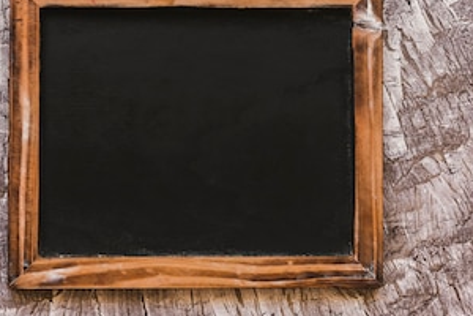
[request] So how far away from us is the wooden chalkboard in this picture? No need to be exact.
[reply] 27 inches
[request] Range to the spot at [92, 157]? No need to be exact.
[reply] 27 inches
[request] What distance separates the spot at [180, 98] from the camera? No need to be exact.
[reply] 27 inches
